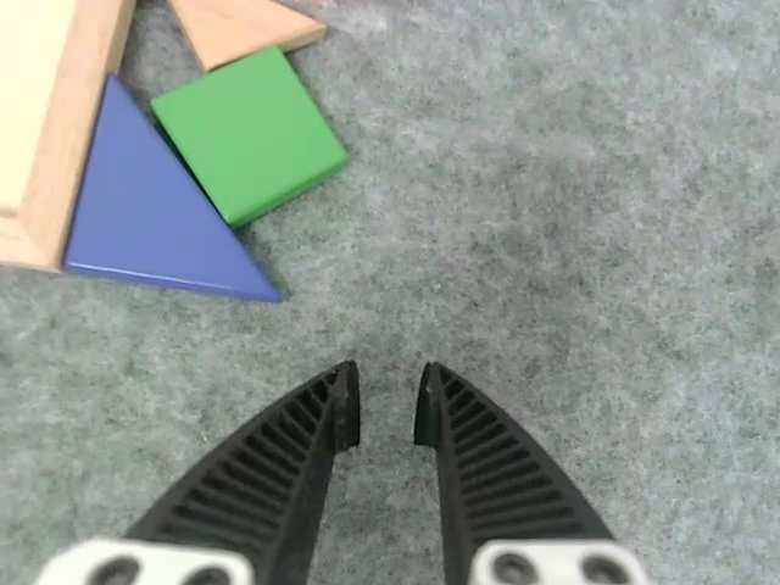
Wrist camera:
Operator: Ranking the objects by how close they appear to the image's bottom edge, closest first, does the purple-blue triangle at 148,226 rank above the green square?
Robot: yes
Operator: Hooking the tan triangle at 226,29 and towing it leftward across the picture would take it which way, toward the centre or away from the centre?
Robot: away from the centre
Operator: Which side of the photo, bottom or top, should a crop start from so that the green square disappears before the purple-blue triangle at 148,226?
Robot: top
